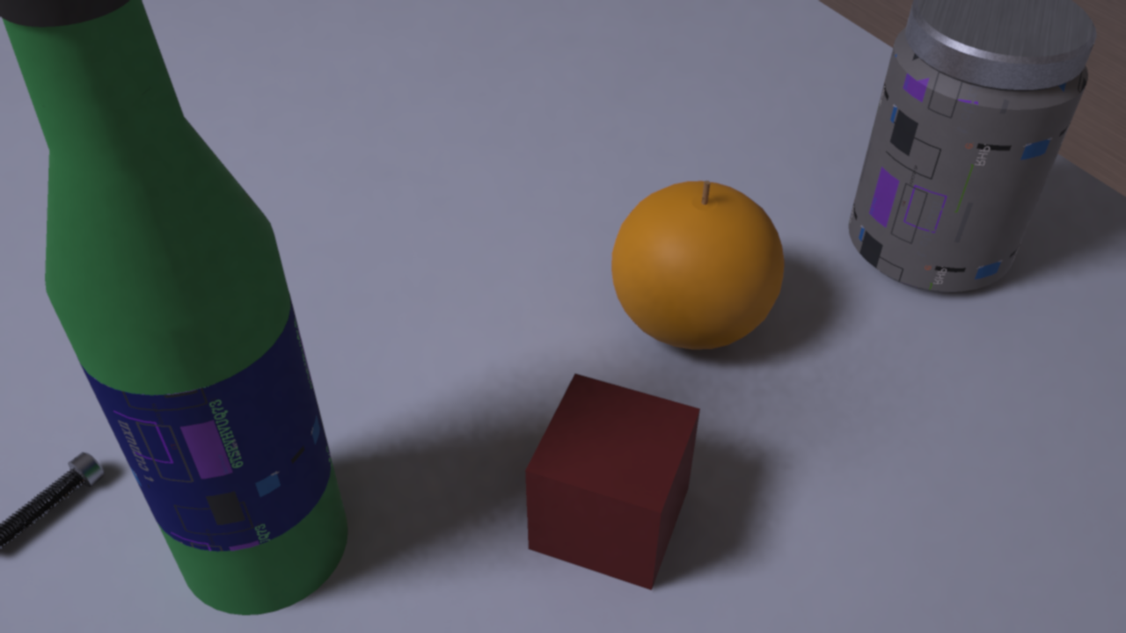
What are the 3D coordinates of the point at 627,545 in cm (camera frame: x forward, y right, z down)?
(34.4, 2.2, 7.8)

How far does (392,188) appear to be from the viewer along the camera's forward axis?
52.5 centimetres

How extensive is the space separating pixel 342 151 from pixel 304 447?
268 millimetres

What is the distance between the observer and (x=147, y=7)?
66.4 centimetres

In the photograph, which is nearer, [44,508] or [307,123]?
[44,508]

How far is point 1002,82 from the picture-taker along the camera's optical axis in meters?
0.389

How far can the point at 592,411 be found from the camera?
1.165 ft

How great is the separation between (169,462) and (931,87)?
313 millimetres

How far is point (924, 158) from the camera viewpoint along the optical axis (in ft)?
1.385

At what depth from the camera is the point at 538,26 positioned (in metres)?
0.647

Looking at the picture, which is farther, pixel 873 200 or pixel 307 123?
pixel 307 123

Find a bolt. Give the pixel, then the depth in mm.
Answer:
(52,496), 376 mm

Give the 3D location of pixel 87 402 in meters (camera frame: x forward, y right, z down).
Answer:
(0.420, -0.197, 0.036)

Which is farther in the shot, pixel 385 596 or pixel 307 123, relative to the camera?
pixel 307 123

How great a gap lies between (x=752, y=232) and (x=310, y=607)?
0.714ft

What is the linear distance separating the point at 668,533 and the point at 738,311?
96 mm

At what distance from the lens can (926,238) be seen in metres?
0.444

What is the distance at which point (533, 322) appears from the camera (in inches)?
17.88
